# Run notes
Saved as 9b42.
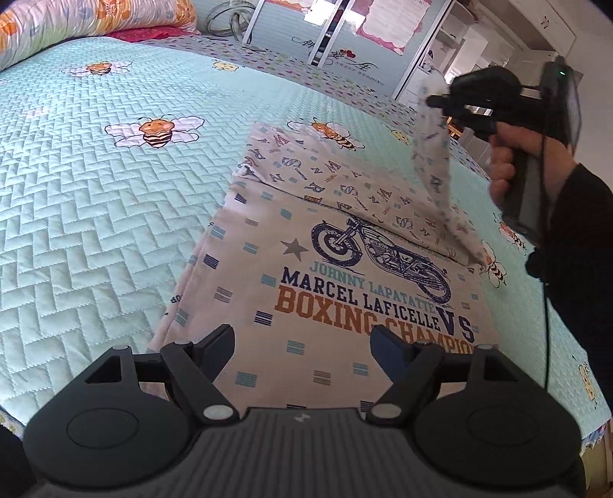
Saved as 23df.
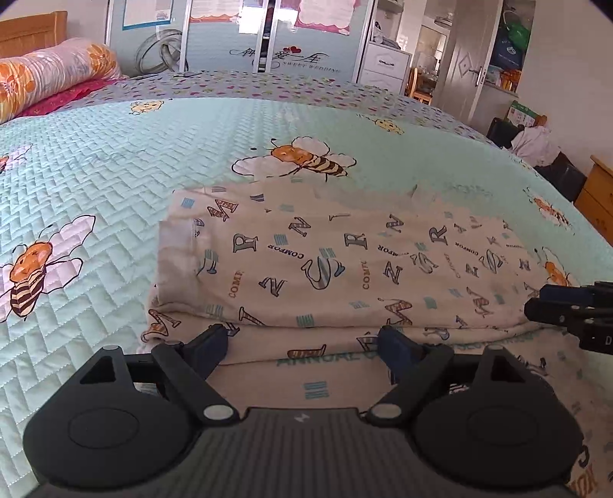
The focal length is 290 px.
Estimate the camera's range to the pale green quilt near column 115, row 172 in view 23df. 28.1 cm
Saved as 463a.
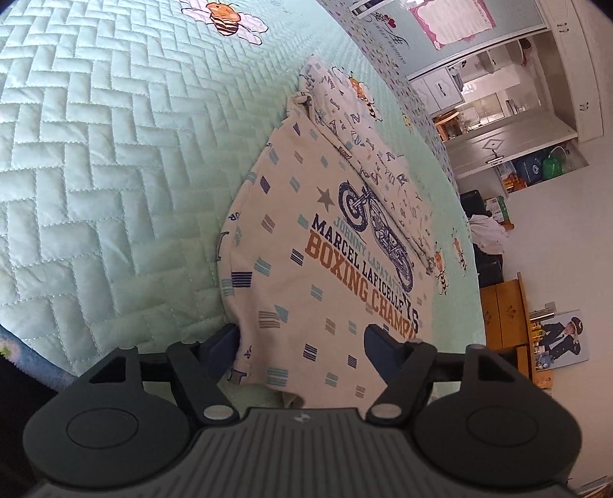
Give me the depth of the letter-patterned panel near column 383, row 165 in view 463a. 41.9 cm
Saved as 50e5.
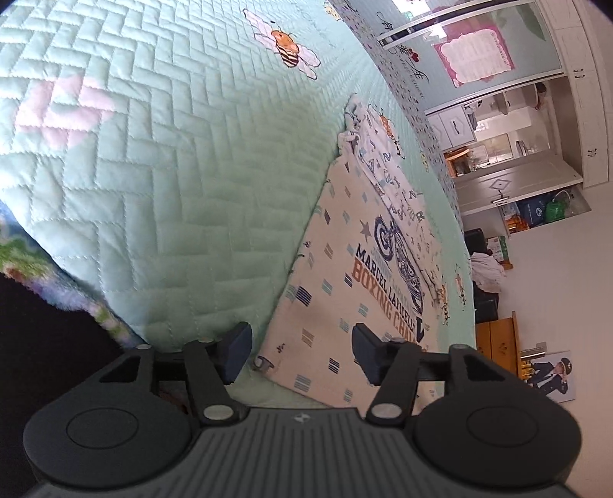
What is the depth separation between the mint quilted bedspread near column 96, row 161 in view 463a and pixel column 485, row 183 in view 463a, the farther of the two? 227.8 cm
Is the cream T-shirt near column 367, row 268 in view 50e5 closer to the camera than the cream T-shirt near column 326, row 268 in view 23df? No
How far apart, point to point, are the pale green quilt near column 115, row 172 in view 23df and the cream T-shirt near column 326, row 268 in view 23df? 28.0 cm
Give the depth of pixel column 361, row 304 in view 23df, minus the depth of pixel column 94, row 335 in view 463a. 8.3 cm
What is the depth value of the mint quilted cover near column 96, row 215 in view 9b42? 20.1 cm
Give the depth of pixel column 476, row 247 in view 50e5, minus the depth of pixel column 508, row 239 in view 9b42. 130.7 cm
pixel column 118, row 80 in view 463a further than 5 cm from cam Yes
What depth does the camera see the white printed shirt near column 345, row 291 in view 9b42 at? 24.8 cm
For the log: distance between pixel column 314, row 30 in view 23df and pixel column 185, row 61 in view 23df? 102.1 cm
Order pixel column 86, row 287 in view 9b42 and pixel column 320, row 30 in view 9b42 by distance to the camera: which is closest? Pixel column 86, row 287 in view 9b42
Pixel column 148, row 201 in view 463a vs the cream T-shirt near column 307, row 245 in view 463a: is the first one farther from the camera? No
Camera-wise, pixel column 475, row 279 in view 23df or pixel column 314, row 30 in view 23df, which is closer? Pixel column 475, row 279 in view 23df
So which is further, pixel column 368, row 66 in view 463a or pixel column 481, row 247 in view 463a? Pixel column 481, row 247 in view 463a
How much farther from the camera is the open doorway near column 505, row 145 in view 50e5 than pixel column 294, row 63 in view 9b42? 254.1 cm
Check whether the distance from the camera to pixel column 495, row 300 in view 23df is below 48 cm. Yes
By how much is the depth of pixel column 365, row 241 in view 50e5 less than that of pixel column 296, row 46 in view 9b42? 159.5 cm
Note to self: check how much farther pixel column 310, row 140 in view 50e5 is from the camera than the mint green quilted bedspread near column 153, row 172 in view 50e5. 14.6 cm
